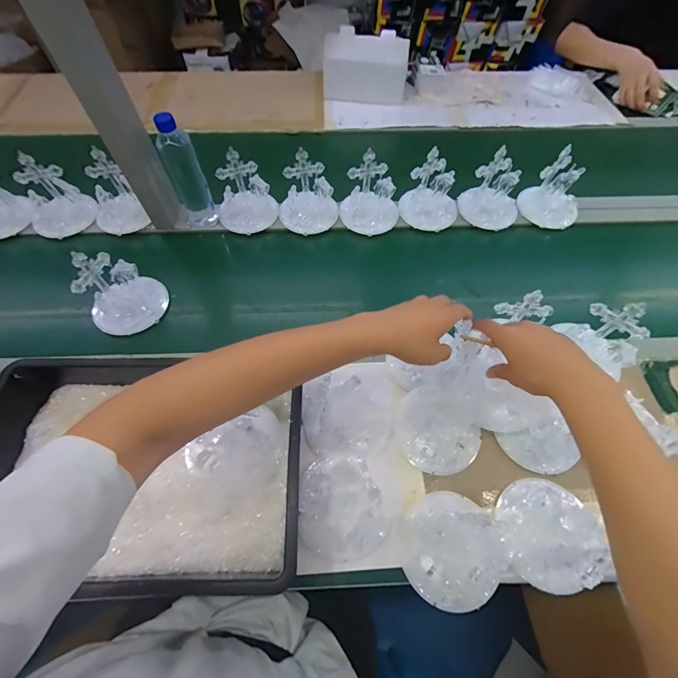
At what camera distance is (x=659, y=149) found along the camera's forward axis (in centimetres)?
102.5

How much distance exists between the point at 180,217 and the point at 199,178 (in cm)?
13.9

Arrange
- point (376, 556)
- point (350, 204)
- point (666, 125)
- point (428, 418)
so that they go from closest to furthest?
1. point (376, 556)
2. point (428, 418)
3. point (350, 204)
4. point (666, 125)

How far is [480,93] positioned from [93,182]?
1098mm

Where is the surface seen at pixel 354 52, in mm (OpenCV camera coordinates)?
(43, -785, 925)

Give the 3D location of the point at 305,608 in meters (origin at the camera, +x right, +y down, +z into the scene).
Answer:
(-0.048, 0.382, 0.477)

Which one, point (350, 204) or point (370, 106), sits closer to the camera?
point (350, 204)

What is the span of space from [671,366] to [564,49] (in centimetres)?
113.6

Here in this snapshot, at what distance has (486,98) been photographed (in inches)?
40.42

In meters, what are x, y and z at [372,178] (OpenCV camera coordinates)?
(0.071, -0.343, 0.719)

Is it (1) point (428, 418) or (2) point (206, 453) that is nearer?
(2) point (206, 453)

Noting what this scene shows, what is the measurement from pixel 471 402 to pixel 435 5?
2.665 metres

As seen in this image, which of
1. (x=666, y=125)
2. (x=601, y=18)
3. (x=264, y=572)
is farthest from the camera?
(x=601, y=18)

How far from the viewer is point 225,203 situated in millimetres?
739

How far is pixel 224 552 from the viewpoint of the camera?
0.403 m

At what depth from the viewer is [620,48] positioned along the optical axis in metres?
1.013

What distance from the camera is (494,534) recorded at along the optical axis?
1.457ft

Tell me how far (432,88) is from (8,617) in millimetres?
1371

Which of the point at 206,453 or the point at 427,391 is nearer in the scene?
the point at 206,453

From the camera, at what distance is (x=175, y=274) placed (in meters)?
0.798

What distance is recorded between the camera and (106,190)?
0.722 metres

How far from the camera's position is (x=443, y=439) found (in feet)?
1.637

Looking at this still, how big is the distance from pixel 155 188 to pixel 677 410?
1040 mm
